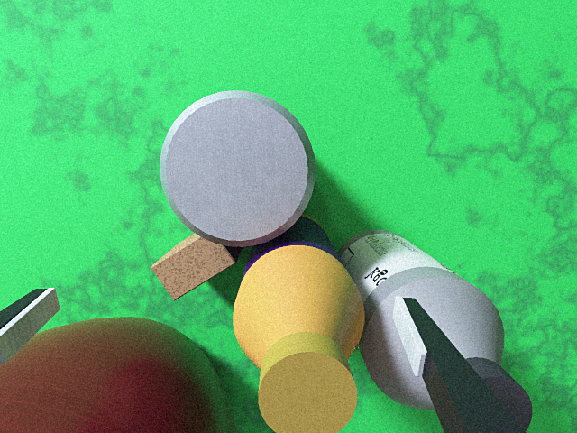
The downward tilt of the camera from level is 81 deg.
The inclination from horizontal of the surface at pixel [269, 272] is 66 deg.
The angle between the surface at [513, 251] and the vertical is 90 deg.
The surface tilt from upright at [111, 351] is 8 deg.
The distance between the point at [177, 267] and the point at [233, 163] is 0.09 meters.
